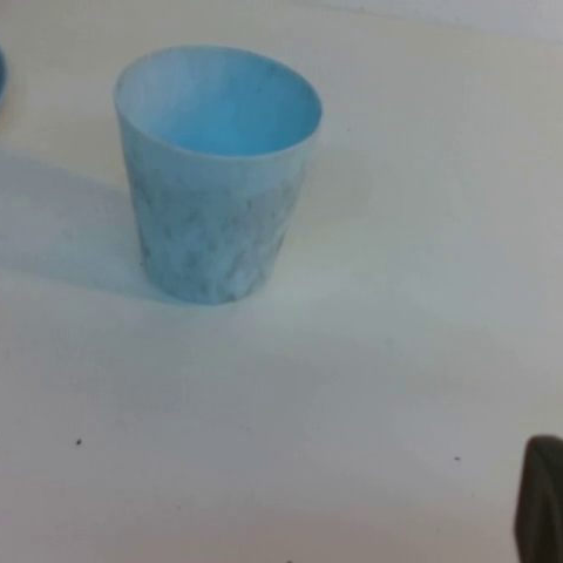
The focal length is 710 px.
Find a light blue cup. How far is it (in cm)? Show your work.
Location: (218, 122)
Edge pixels: (209, 48), (249, 292)
Size in the image = √((249 - 209)² + (292 - 48)²) = 247 px
Actual size ≈ 9.7 cm
Depth = focal length × actual size / size in the image = 710 × 9.7 / 247 = 27.9 cm
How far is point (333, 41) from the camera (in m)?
0.456
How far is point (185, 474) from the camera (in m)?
0.247
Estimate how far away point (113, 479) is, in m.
0.242
